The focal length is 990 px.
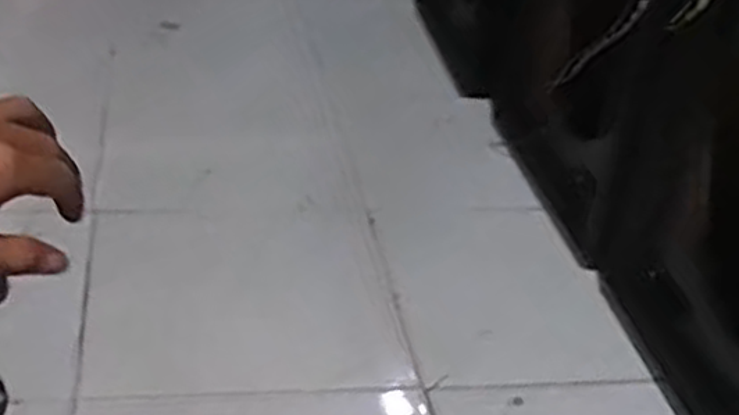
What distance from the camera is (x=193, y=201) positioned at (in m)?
1.501

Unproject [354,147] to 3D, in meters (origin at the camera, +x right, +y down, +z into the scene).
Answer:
(-0.023, -0.095, 1.589)

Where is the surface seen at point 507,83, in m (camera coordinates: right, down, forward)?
(0.243, -0.217, 1.774)

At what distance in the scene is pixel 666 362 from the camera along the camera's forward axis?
1259 millimetres

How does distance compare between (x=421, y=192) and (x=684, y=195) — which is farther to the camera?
(x=421, y=192)

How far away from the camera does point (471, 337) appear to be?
4.344ft

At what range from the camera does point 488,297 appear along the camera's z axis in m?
1.346

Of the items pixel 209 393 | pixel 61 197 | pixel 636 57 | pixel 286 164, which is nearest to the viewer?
pixel 61 197

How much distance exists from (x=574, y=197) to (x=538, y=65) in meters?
0.372

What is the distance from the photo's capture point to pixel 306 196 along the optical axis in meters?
1.483

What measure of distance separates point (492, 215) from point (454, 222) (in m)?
0.063

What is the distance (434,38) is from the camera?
188.8 cm

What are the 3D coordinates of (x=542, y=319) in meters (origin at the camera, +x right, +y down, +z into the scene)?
(0.233, 0.152, 1.341)

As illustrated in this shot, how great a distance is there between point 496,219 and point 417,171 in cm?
17.0

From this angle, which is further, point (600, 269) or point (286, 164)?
point (286, 164)

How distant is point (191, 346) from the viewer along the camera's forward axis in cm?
120.7

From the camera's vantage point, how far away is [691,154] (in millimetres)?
1269

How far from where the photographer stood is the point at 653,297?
1.323 meters

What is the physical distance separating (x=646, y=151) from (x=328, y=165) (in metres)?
0.484

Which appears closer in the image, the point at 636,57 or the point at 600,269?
the point at 636,57

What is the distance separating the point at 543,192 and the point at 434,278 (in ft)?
0.885

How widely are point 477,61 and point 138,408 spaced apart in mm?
992

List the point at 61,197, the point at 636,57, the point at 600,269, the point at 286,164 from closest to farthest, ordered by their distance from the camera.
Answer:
the point at 61,197 → the point at 636,57 → the point at 600,269 → the point at 286,164
